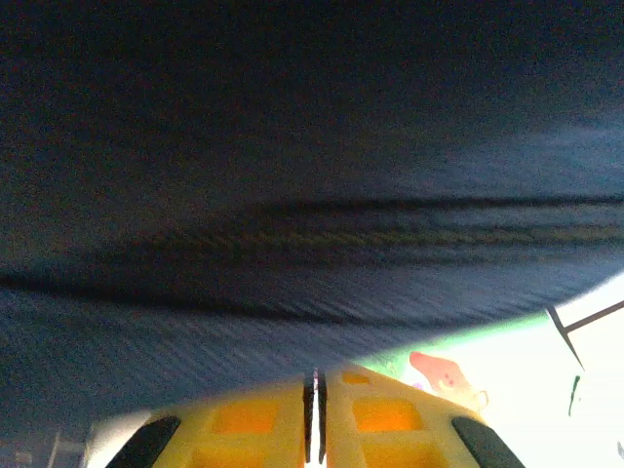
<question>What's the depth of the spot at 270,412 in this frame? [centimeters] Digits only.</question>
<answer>6.9</answer>
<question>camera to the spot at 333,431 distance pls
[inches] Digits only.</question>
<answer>2.4</answer>
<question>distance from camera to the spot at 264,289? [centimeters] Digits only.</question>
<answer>10.5</answer>
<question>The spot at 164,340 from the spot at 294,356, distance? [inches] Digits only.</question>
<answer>1.3</answer>
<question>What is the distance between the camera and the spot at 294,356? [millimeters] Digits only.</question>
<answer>98</answer>
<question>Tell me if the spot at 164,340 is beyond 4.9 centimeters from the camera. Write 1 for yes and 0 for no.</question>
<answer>1</answer>
